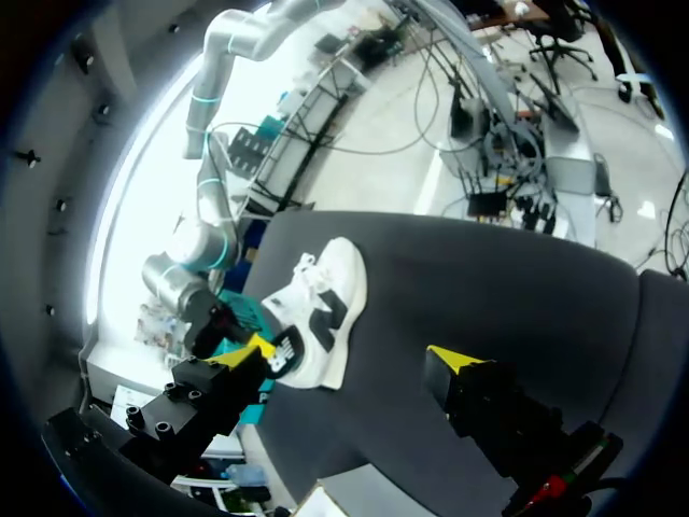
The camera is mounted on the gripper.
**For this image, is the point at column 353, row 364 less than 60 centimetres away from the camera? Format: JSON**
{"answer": true}

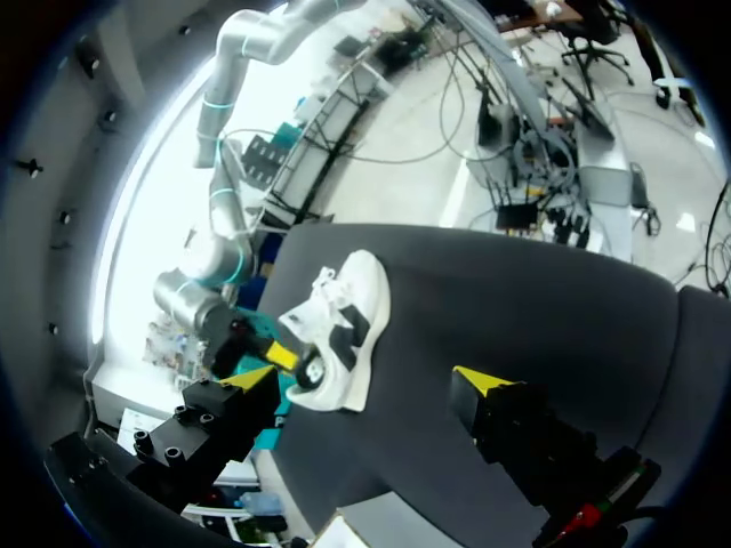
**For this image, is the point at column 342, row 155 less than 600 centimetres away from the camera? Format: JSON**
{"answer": true}

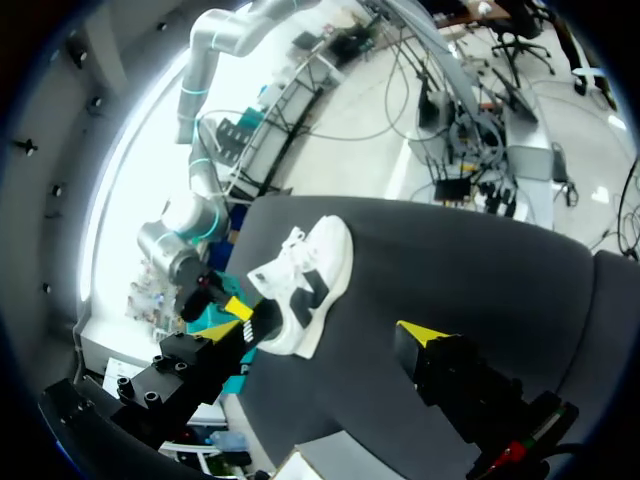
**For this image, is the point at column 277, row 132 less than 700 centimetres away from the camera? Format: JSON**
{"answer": true}

